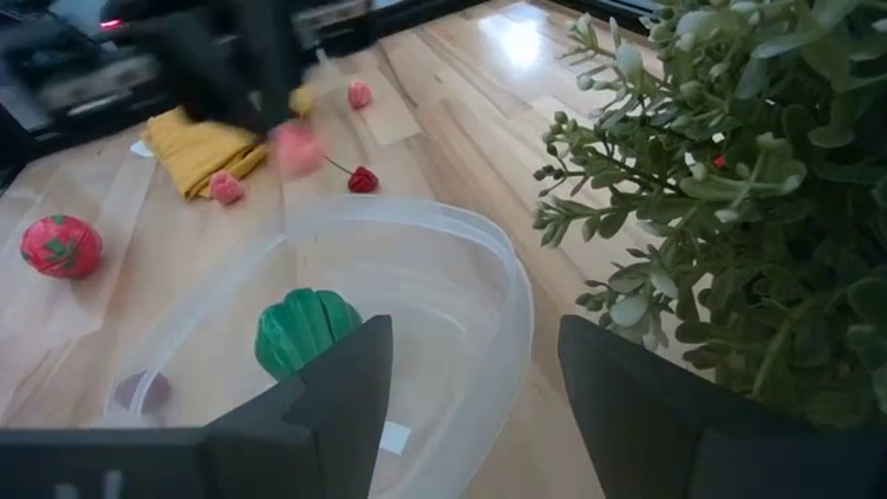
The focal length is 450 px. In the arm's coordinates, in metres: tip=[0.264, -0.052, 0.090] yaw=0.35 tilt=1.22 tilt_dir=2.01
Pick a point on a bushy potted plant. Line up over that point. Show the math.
Bushy potted plant: pixel (731, 147)
Spot straight below the gripper: (533, 495)
Offset right in the image ~ 0.062 m
Offset up in the image ~ 0.022 m
Image right, in the arm's axes = (cos(yaw), sin(yaw)) = (cos(0.35), sin(0.35)) = (0.939, 0.343)
Image up, in the arm's axes = (-sin(yaw), cos(yaw)) = (-0.343, 0.939)
Move = offset right * image right + offset up * image up = 0.062 * (0.939, 0.343) + 0.022 * (-0.343, 0.939) = (0.051, 0.042) m
Target = tip + move = (0.264, -0.052) + (0.051, 0.042) = (0.315, -0.010) m
Length of the move = sqrt(0.051**2 + 0.042**2) = 0.066 m
Lined up to begin with (within 0.02 m)? 0.066 >= 0.02, so no
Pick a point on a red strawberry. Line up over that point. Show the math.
Red strawberry: pixel (60, 240)
Spot straight below the gripper: (533, 495)
Offset right in the image ~ -0.318 m
Offset up in the image ~ 0.187 m
Image right, in the arm's axes = (cos(yaw), sin(yaw)) = (cos(0.35), sin(0.35)) = (0.939, 0.343)
Image up, in the arm's axes = (-sin(yaw), cos(yaw)) = (-0.343, 0.939)
Move = offset right * image right + offset up * image up = -0.318 * (0.939, 0.343) + 0.187 * (-0.343, 0.939) = (-0.363, 0.067) m
Target = tip + move = (0.264, -0.052) + (-0.363, 0.067) = (-0.099, 0.015) m
Length of the move = sqrt((-0.363)**2 + 0.067**2) = 0.369 m
Lined up to begin with (within 0.02 m)? 0.369 >= 0.02, so no
